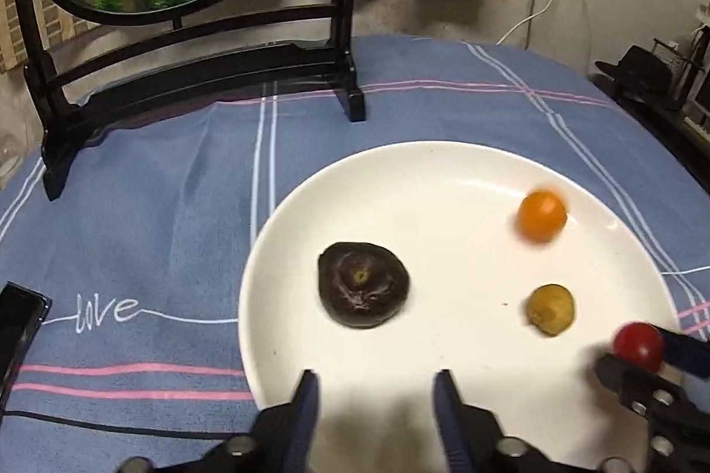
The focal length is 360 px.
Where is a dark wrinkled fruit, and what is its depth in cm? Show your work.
Location: (362, 281)
Endpoints: (319, 285), (409, 285)
Size in pixels = 409 - 319 = 90 px
Real size ≈ 4.5 cm
Depth = focal length × real size / size in pixels = 360 × 4.5 / 90 = 18.0 cm
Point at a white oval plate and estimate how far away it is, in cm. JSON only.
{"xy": [440, 204], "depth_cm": 23.6}
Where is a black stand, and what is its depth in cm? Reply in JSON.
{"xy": [320, 65], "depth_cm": 33.0}
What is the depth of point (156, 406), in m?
0.149
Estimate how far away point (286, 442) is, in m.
0.080
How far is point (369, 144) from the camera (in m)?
0.300
